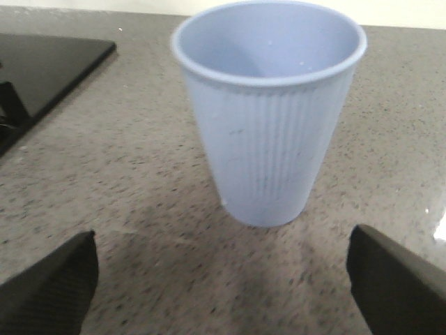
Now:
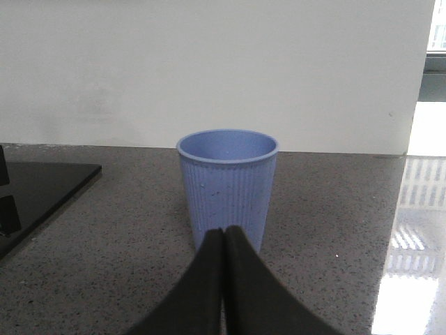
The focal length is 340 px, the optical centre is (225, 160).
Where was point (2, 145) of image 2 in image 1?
[12, 10]
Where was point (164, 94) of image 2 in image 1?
out of view
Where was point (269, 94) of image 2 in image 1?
out of view
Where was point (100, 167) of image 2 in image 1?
[113, 46]
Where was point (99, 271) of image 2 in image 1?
[91, 203]
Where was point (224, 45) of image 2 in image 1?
out of view
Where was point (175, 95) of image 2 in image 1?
out of view
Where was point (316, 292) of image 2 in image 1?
hidden
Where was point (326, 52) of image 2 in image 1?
out of view
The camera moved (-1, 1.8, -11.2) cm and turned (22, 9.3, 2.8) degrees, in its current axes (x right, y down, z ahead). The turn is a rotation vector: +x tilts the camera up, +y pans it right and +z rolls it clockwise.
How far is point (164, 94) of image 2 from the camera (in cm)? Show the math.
In image 1: out of view, so can't triangulate
Depth ≈ 55.0 cm
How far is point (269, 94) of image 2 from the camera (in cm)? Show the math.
In image 1: out of view, so can't triangulate
Depth ≈ 53.0 cm
